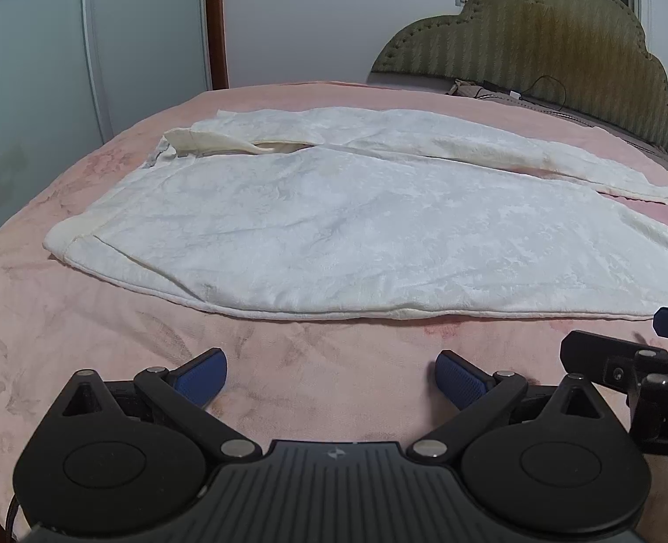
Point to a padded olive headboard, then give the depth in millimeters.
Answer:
[558,70], 990 millimeters

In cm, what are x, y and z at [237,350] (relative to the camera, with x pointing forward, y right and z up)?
(14.2, -4.4, -3.6)

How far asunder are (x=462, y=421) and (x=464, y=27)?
149.3cm

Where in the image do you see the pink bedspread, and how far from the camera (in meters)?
[97, 334], 0.141 meters

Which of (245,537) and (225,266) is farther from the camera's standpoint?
(225,266)

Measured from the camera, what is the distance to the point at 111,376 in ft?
0.410

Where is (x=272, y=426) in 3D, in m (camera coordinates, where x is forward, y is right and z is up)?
(0.117, -0.024, -0.060)

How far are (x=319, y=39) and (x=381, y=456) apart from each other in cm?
154.0

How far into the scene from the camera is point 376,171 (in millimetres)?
258

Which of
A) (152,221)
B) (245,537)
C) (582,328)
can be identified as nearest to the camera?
(245,537)

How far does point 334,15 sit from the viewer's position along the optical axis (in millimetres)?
1093

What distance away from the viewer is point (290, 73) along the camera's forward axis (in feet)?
4.243

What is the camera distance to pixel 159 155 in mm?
322

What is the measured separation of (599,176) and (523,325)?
1.000 ft

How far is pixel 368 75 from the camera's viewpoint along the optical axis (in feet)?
4.106

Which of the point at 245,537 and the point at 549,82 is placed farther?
the point at 549,82

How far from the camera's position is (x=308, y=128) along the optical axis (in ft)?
1.031

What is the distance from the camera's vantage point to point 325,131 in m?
0.312

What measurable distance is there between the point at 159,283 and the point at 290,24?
4.843 ft
